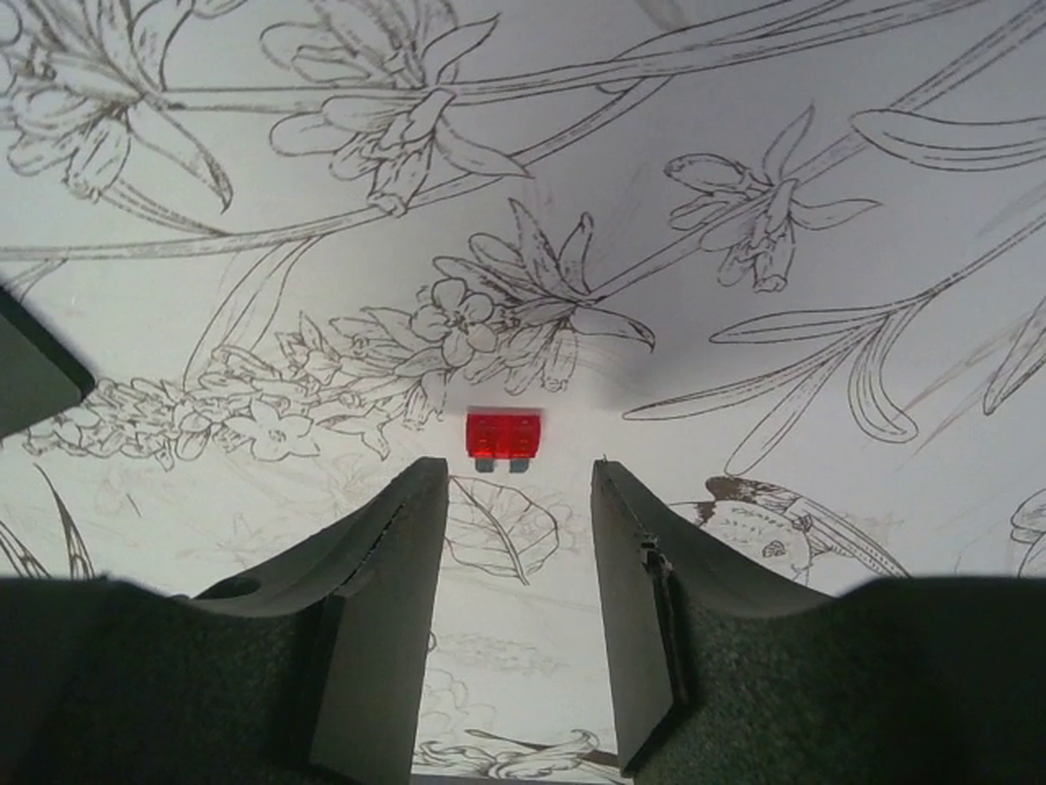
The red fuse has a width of 1.2 centimeters.
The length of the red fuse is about 1.8 centimeters.
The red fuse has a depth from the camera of 16.3 centimeters.
